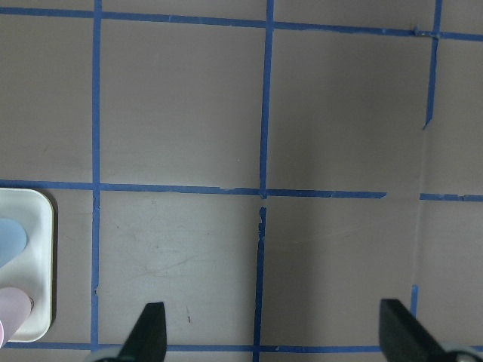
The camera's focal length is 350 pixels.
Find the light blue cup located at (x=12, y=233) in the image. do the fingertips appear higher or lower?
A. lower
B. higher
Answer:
A
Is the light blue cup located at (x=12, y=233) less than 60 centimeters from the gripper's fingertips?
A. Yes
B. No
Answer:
A
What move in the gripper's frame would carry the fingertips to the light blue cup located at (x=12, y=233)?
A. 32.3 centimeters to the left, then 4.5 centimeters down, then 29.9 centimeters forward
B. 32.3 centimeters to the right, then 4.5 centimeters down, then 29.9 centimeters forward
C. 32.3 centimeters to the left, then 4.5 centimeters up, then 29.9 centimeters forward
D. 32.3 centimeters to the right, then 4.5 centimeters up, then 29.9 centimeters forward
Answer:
A
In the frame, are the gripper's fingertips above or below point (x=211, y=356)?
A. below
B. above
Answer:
B
